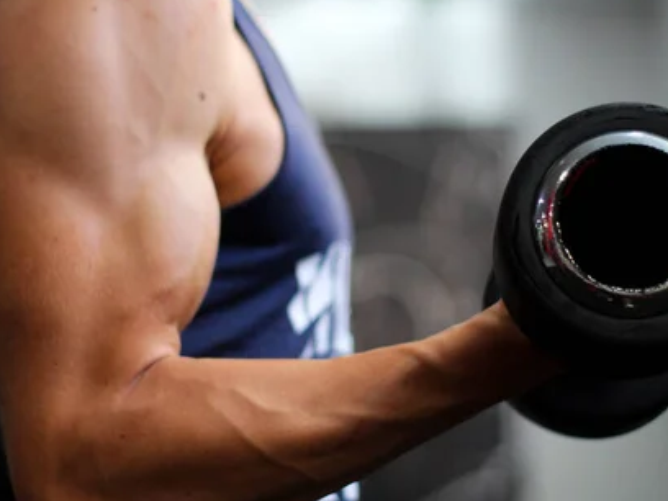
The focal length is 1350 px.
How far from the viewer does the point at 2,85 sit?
731 mm

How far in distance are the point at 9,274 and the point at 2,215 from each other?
34mm

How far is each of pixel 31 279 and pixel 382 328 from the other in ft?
10.5

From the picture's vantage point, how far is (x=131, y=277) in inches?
26.8

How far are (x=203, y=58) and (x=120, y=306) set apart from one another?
163mm

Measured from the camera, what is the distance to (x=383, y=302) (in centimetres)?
386

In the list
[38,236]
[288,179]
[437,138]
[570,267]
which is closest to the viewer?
[570,267]

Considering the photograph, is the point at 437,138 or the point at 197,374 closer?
the point at 197,374

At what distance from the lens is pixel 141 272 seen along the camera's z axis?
2.25ft

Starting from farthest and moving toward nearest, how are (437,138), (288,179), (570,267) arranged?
1. (437,138)
2. (288,179)
3. (570,267)

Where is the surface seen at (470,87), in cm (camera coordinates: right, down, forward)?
(41, -49, 403)

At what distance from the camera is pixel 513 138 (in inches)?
157

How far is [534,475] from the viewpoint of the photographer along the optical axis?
3853 millimetres

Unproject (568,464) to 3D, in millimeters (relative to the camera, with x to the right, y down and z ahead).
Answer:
(673, 612, 3856)

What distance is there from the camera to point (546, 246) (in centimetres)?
58

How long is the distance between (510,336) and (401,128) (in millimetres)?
3400

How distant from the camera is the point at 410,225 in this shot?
3.91 m

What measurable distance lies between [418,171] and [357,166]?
0.59 feet

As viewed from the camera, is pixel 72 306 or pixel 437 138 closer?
pixel 72 306

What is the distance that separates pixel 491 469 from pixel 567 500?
24 centimetres

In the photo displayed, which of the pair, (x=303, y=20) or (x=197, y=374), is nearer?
(x=197, y=374)

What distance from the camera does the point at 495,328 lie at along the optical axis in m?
0.62

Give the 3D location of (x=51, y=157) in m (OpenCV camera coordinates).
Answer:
(-0.15, -0.05, 0.70)
